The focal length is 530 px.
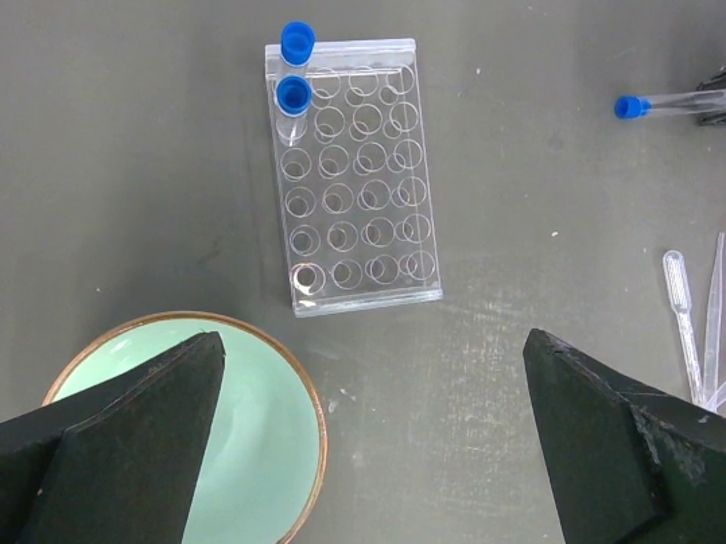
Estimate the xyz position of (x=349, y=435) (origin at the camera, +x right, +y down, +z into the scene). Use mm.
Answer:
(-8, 93, 297)

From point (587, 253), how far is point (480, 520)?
0.174m

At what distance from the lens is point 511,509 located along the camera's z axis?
0.315m

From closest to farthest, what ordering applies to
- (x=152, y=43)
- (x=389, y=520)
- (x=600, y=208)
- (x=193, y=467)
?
(x=193, y=467) → (x=152, y=43) → (x=389, y=520) → (x=600, y=208)

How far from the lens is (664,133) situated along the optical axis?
330 millimetres

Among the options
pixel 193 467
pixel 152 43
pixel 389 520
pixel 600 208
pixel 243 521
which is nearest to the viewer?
pixel 193 467

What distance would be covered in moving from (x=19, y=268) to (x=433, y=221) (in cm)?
21.9

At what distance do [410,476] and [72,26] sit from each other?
303mm

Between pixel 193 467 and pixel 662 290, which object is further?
pixel 662 290

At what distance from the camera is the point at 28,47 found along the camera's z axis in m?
0.266

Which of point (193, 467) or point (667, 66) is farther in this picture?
point (667, 66)

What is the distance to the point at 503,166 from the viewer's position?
311mm

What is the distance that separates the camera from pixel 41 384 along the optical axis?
0.268 meters

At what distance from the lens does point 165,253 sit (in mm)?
278

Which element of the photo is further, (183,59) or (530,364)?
(183,59)

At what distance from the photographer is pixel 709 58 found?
0.336 m

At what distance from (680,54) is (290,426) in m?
0.329

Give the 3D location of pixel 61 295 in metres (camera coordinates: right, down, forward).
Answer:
(-0.155, 0.012, 0.269)

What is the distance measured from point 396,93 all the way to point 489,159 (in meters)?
0.066

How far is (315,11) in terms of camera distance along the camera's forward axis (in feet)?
0.955

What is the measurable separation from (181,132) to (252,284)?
0.291 ft

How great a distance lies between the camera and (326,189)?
29.2 centimetres

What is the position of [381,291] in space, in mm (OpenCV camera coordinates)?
(11, 11, 298)
